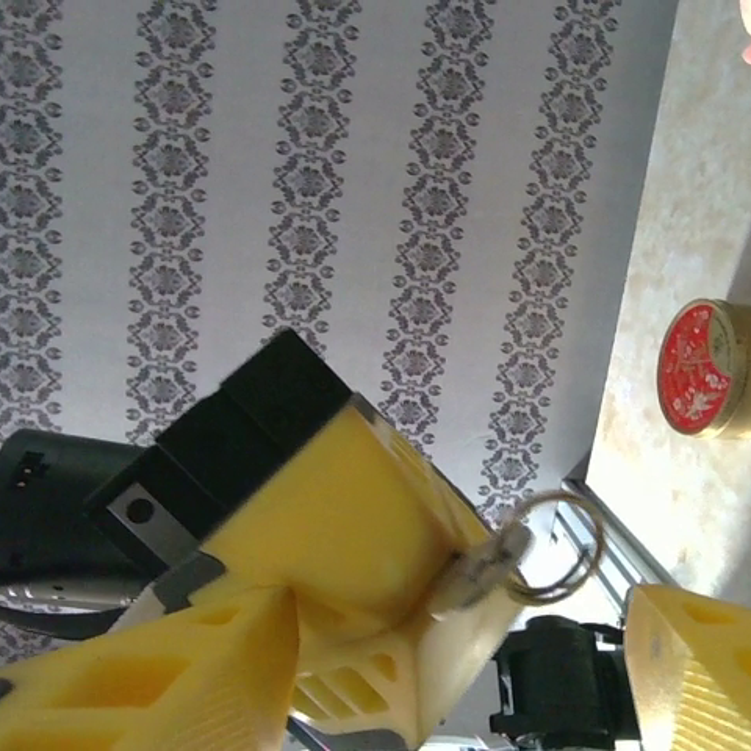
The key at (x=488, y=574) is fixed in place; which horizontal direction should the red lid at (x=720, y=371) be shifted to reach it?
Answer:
left
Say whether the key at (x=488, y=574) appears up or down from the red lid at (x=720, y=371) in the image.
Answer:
down
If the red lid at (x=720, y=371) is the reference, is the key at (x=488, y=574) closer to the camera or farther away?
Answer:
closer
